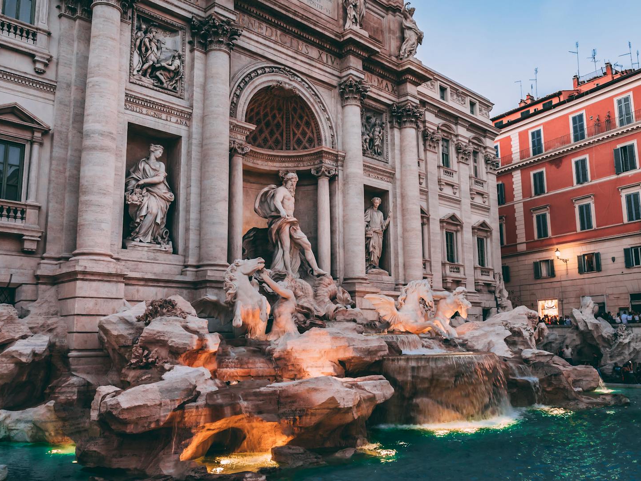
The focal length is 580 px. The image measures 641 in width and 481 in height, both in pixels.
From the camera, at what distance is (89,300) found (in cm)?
1320

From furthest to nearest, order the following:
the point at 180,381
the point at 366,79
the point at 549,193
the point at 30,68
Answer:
the point at 549,193 > the point at 366,79 > the point at 30,68 > the point at 180,381

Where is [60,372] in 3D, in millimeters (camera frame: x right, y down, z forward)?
(-5594, 2833, 12659)

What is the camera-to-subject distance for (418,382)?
11.9 metres

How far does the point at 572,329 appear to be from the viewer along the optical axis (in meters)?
23.8

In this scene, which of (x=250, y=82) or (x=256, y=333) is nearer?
(x=256, y=333)

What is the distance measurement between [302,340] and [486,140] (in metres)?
20.6

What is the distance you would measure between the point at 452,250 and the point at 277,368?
1639 centimetres

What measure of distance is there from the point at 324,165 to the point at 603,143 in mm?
17740

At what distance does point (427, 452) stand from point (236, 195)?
10200 mm

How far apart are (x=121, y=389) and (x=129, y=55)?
9.72 meters

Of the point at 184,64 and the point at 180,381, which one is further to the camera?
the point at 184,64

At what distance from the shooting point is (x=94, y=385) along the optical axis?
1239 cm

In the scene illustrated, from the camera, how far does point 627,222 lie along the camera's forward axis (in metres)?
28.0

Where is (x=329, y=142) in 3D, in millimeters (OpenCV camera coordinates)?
(333, -3477, 20395)

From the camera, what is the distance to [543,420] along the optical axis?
40.9 feet

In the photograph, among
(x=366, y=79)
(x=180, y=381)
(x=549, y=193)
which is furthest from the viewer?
(x=549, y=193)

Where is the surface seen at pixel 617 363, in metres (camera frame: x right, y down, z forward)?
(11.21, 4.62, 21.26)

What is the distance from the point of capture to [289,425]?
9405mm

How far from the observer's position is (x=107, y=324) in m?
11.9

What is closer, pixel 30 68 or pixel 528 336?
pixel 30 68

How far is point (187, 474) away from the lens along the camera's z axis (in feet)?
26.9

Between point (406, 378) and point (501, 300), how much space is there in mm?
16865
